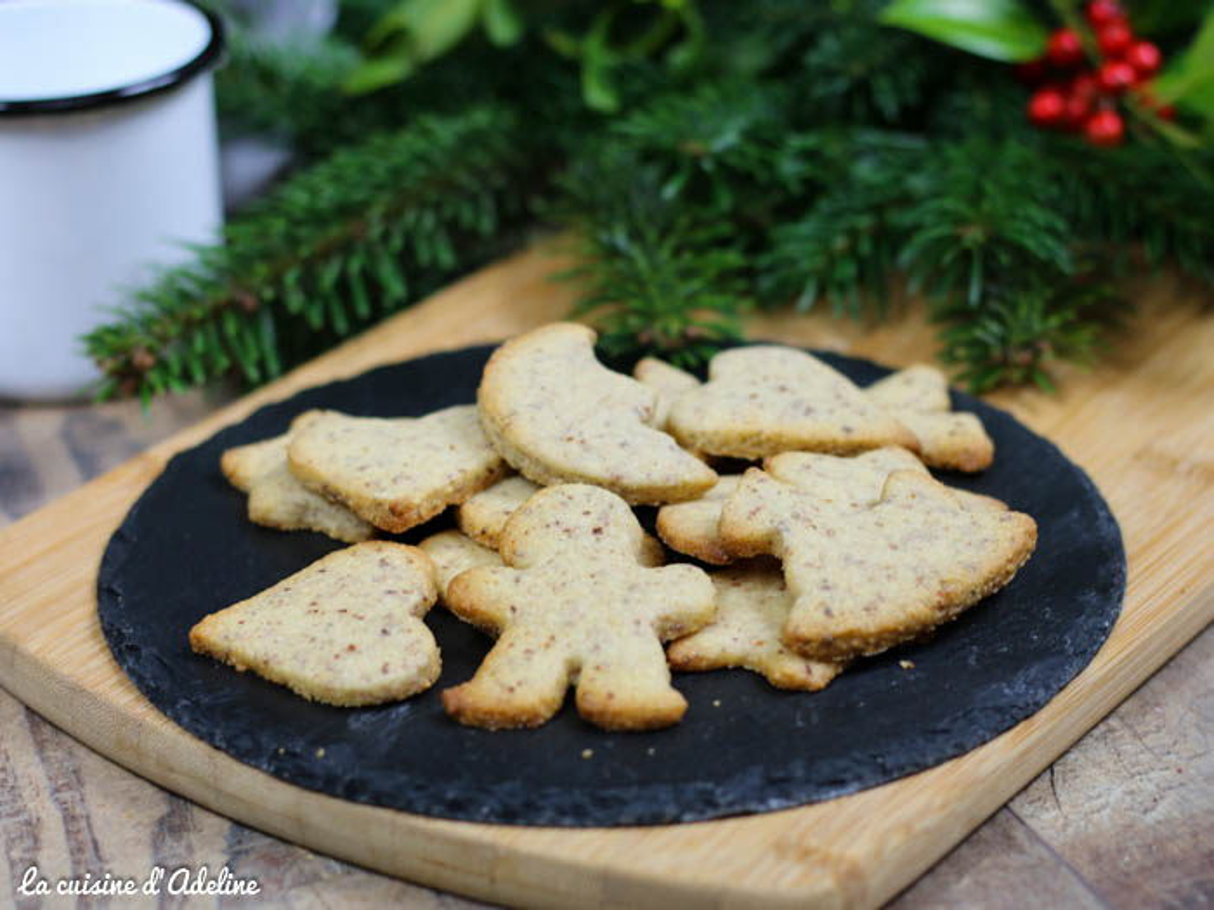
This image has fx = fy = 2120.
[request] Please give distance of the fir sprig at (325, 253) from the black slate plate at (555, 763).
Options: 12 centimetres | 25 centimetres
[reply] 25 centimetres
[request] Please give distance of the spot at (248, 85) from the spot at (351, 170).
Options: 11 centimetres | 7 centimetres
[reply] 11 centimetres
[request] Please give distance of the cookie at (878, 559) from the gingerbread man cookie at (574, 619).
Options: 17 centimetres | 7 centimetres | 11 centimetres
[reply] 7 centimetres
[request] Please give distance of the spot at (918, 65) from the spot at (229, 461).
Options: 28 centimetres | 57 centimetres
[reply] 28 centimetres
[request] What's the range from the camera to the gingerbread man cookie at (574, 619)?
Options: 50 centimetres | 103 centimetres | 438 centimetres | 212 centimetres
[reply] 50 centimetres
